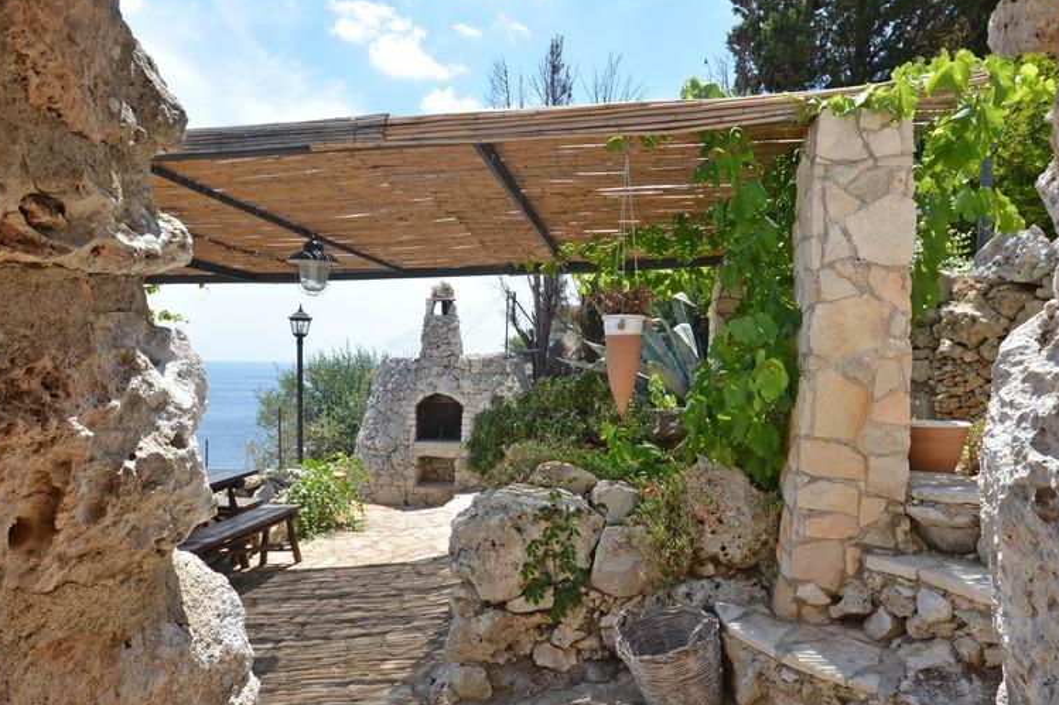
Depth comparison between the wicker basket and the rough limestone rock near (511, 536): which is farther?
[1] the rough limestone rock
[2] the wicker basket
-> [1]
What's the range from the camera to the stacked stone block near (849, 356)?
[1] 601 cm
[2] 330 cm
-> [2]
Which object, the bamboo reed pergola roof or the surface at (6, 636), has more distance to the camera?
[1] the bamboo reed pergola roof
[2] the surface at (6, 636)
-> [1]
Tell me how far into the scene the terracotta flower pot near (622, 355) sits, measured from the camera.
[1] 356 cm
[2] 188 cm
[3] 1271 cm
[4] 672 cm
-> [1]
